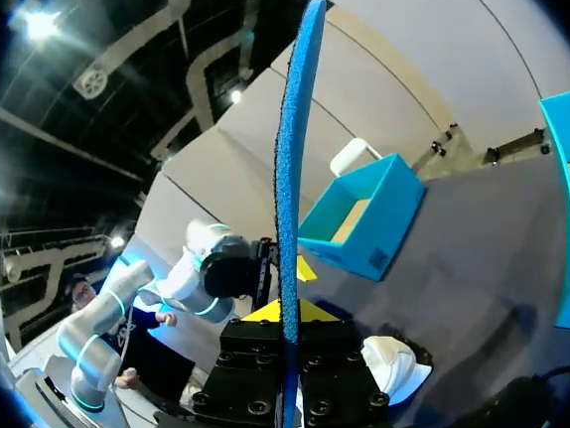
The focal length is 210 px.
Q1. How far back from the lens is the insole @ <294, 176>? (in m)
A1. It's roughly 0.069 m from the lens.

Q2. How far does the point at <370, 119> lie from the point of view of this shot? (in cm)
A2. 179.8 cm or so.

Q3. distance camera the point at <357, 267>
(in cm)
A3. 46.0 cm or so.

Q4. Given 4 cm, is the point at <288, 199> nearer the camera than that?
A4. No

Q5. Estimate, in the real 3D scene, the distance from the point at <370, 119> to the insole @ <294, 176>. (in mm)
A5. roughly 2134 mm

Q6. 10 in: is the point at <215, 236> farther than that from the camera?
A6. Yes

